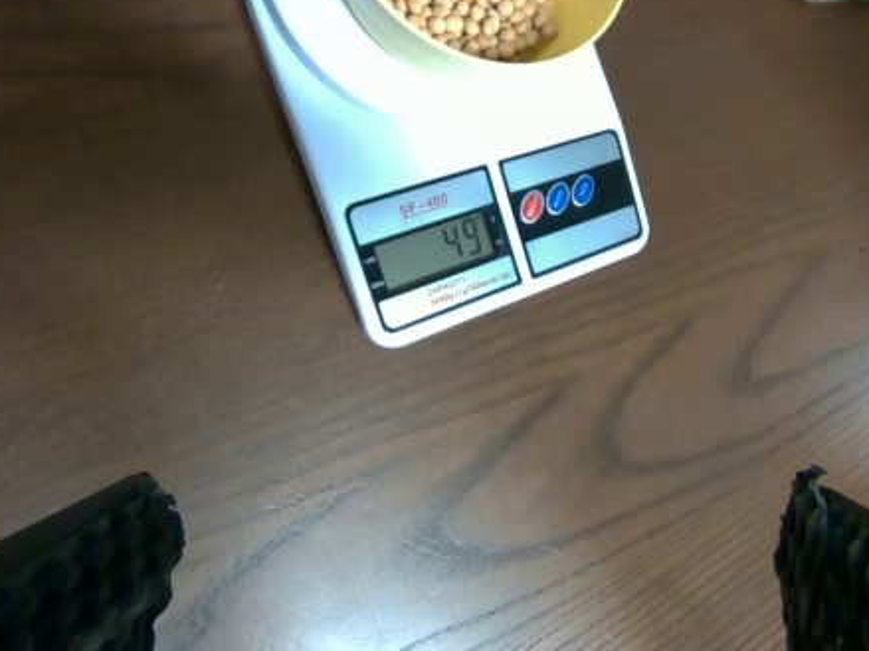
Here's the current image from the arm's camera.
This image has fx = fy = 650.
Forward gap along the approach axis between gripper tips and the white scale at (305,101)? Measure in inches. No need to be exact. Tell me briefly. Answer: Roughly 8 inches ahead of the tips.
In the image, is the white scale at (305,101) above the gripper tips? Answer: Yes.
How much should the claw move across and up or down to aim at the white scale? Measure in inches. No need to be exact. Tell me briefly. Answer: 3 inches to the left and 1 inch up, roughly.
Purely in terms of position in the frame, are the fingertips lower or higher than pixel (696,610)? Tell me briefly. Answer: The fingertips are higher in the frame.
